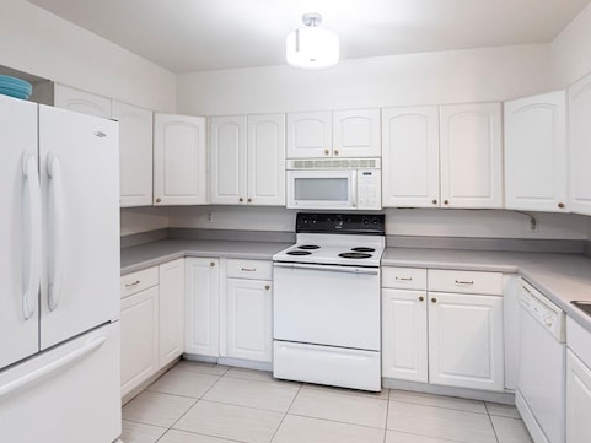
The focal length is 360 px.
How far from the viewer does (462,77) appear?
2.72 meters

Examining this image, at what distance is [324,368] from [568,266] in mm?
1686

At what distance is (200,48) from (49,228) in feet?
6.25

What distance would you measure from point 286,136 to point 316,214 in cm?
69

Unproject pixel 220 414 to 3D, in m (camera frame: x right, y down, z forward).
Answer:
(-0.46, 1.19, 2.27)

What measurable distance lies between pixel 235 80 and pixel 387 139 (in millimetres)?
1540

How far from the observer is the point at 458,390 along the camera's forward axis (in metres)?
2.35

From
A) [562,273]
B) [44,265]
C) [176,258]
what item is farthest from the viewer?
[176,258]

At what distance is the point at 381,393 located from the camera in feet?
8.02

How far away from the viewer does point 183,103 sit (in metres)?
3.48

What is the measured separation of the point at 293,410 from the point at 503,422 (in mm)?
1263

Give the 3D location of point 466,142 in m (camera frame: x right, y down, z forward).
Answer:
(1.25, -0.57, 2.55)

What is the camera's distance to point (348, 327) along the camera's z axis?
2459mm

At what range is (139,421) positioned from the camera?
2.22 m

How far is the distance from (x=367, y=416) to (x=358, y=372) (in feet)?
0.98

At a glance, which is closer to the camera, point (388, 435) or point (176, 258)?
point (388, 435)

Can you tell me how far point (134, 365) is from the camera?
7.83ft

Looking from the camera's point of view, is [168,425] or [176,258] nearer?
[168,425]

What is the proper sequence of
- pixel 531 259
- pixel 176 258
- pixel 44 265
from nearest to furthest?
pixel 44 265, pixel 531 259, pixel 176 258

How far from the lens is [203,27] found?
8.05 feet

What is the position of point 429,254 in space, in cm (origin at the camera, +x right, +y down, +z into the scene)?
(98, 24, 258)

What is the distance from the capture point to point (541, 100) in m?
2.20
